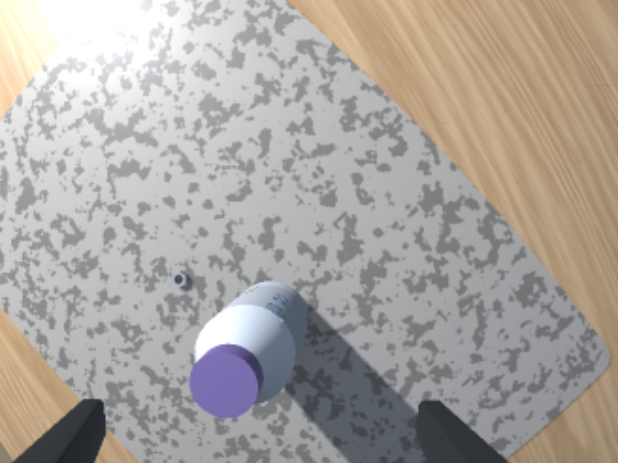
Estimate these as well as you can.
Tell me the distance from the camera to the bottle at pixel 249,349. I need it in cm. Leave out the unit. 23.6
Can you see whether point 249,326 or point 530,57 is farther from the camera? point 530,57
Depth of point 59,213 from the viewer (cm)? Leave out the unit. 35.9
